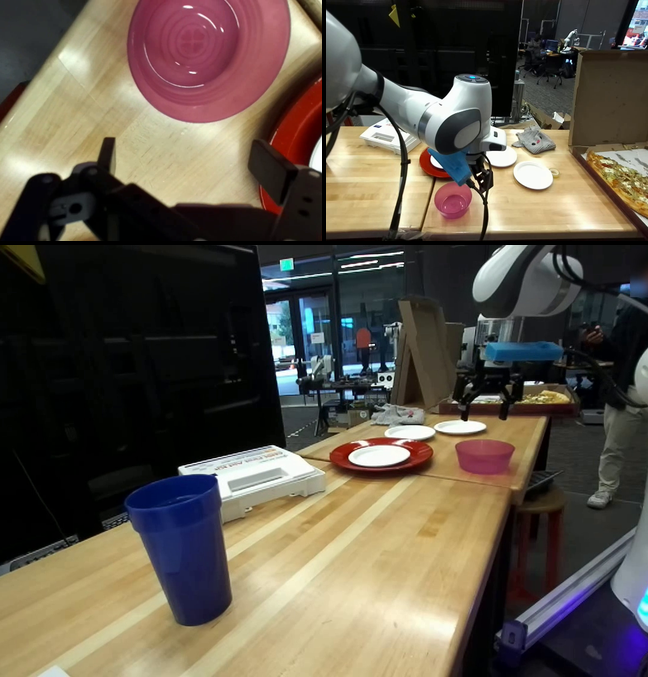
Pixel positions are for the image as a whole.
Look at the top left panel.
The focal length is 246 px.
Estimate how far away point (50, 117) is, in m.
0.23
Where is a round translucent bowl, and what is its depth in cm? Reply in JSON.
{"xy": [204, 54], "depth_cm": 22.3}
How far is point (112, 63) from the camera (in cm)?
21.9
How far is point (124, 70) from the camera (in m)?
0.22
